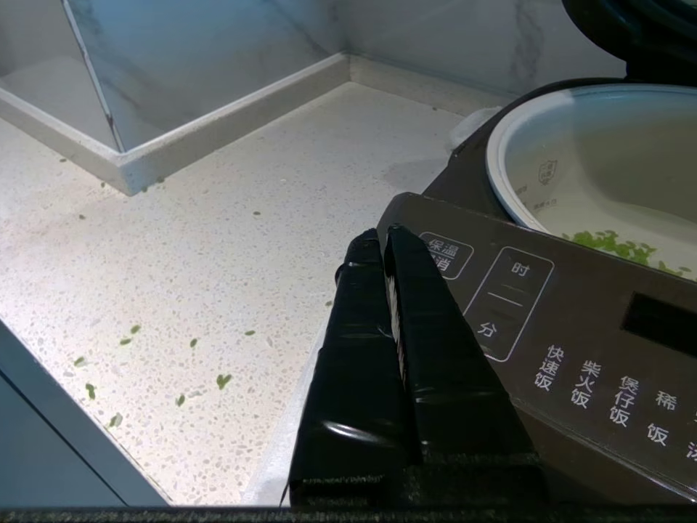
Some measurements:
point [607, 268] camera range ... 16.2 centimeters.
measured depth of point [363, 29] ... 72.4 centimeters.
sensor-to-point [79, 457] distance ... 70.0 centimeters.
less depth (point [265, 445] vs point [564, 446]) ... Point [564, 446].
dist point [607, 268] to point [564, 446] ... 6.8 centimeters.
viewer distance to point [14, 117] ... 64.7 centimeters.
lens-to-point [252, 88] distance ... 63.6 centimeters.
